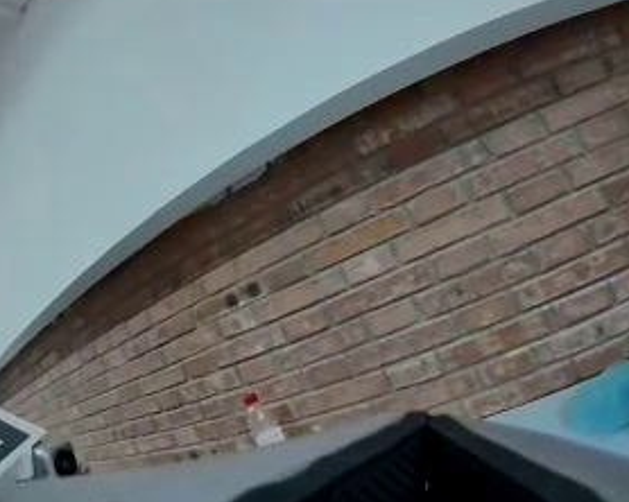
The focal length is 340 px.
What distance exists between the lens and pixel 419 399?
655 millimetres

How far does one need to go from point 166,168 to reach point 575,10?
876 millimetres

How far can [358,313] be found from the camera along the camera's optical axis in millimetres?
705

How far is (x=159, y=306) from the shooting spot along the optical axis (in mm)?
974

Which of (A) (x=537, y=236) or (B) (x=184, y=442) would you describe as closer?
(A) (x=537, y=236)

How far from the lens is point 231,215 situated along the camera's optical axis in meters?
0.838

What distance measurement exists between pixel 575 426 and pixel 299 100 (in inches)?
28.52

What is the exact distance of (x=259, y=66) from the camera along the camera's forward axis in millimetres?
630

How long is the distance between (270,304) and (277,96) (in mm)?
444

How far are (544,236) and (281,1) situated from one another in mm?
689

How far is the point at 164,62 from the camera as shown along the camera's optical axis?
0.756 metres

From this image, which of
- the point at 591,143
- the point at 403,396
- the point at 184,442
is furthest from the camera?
the point at 184,442

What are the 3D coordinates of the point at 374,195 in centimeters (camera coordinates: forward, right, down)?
(67.7, 11.7, -11.2)

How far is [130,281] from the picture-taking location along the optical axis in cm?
102.9

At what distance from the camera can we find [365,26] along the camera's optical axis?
0.530 m

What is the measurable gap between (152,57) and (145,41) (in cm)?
6.9

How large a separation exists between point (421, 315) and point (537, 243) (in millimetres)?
266

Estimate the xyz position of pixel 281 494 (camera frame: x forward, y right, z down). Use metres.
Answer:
(0.066, -0.009, 0.051)

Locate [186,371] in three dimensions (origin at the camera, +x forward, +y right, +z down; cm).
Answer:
(94.5, -36.1, 32.7)

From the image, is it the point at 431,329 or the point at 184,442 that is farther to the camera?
the point at 184,442

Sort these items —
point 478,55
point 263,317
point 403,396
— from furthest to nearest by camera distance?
point 263,317
point 403,396
point 478,55

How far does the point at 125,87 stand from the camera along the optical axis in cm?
82.3

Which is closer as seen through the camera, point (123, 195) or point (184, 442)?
point (123, 195)
